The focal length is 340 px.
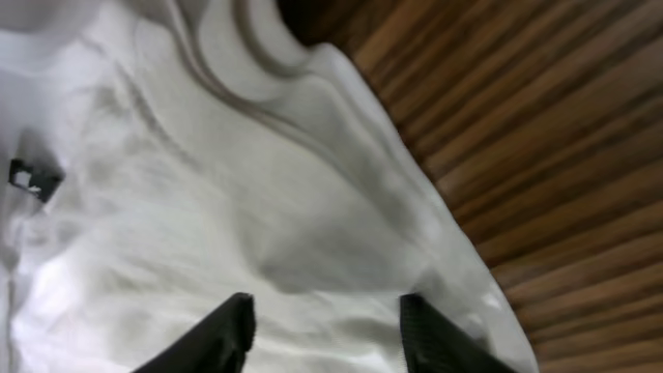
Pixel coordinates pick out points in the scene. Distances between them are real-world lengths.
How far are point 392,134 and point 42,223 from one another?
129 millimetres

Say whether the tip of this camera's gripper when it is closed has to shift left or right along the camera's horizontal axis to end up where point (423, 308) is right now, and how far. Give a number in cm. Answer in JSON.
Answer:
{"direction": "right", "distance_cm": 2.4}

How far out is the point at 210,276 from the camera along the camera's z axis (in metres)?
0.110

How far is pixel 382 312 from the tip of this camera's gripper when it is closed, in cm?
1.6

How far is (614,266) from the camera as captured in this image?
0.073 m

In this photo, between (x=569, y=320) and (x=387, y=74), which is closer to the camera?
(x=387, y=74)

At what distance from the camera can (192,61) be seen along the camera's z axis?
0.230 ft

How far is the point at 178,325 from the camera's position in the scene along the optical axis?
0.137 meters

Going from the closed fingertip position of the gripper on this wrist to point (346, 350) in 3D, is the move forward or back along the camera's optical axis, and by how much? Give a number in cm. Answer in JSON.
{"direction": "forward", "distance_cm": 1.8}

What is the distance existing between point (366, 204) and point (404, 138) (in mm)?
18

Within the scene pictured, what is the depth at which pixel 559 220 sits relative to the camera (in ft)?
0.231

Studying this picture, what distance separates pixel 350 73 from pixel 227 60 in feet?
0.084

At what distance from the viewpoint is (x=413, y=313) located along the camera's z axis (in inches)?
3.49

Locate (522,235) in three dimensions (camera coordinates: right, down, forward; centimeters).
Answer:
(4.4, 1.1, 7.5)

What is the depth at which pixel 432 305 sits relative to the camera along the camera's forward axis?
0.091m

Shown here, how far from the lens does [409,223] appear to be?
0.258ft

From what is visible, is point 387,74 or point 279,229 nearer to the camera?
point 387,74

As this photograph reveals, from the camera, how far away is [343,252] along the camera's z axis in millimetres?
89

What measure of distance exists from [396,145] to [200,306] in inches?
3.79

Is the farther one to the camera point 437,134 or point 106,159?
point 106,159

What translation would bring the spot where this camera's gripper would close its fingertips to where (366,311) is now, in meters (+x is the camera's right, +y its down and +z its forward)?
(0.011, 0.002, 0.005)

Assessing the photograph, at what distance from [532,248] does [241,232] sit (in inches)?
2.88

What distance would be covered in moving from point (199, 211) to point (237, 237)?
0.013 m

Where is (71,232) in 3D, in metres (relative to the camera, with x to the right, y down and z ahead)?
(-0.091, 0.017, 0.118)

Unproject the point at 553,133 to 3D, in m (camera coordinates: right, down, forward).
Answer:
(0.042, -0.010, 0.062)
